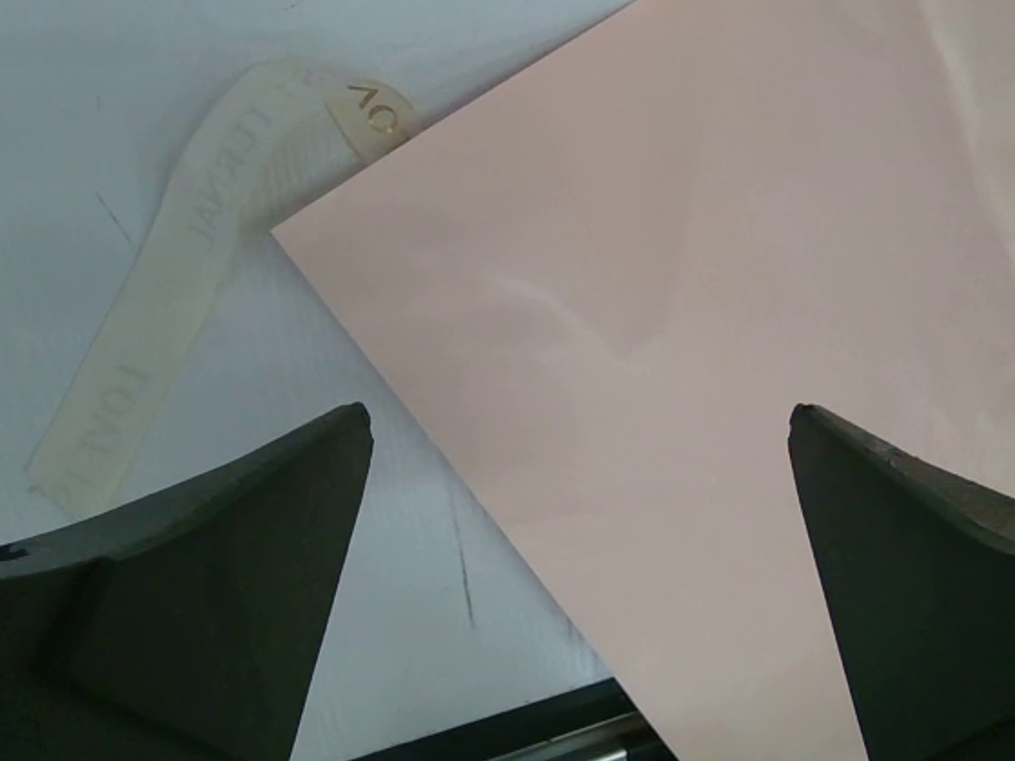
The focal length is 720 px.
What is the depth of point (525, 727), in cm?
30.3
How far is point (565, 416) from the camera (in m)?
0.279
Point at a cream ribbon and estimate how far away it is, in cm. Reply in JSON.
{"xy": [182, 256], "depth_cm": 22.8}
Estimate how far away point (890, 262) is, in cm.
31.5
